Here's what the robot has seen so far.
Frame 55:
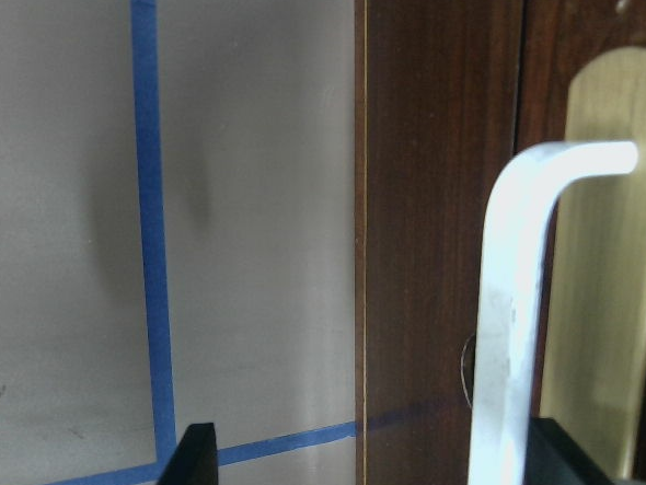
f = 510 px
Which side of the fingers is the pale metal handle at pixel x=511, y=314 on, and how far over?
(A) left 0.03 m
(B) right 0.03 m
(B) right 0.03 m
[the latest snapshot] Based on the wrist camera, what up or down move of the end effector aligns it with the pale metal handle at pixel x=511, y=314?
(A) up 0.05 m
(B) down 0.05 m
(A) up 0.05 m
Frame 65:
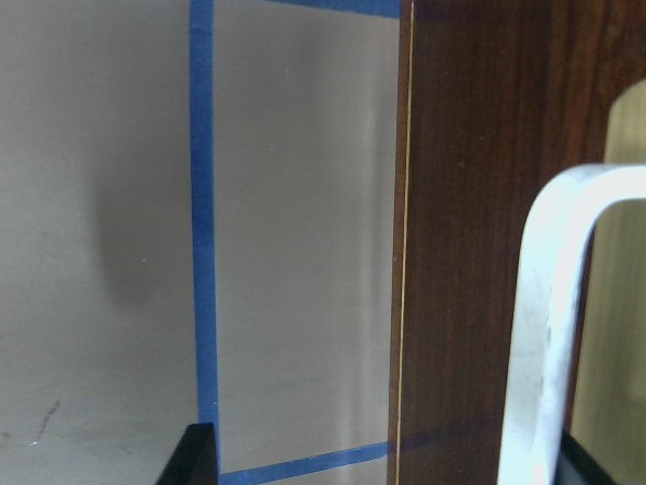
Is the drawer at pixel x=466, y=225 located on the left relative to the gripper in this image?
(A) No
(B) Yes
(A) No
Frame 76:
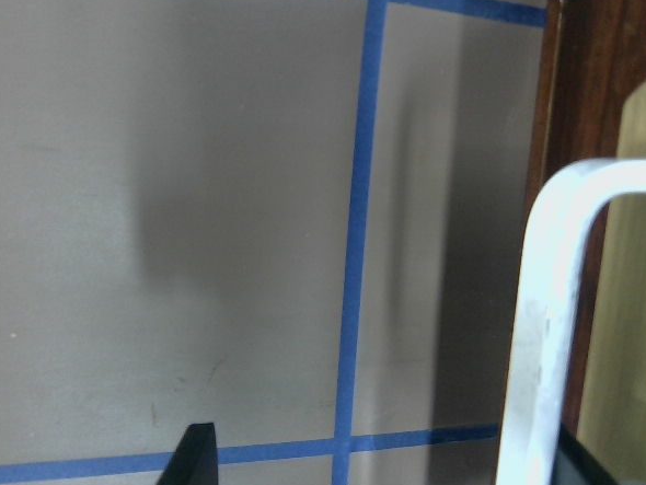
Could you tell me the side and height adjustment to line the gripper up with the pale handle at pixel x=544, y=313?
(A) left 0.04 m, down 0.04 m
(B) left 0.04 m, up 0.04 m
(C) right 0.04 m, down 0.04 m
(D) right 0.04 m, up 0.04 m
(D) right 0.04 m, up 0.04 m
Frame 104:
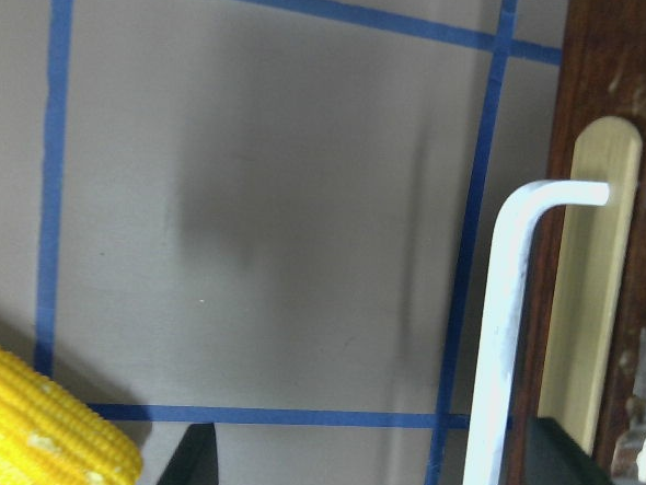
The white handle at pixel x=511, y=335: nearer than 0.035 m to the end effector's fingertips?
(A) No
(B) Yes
(A) No
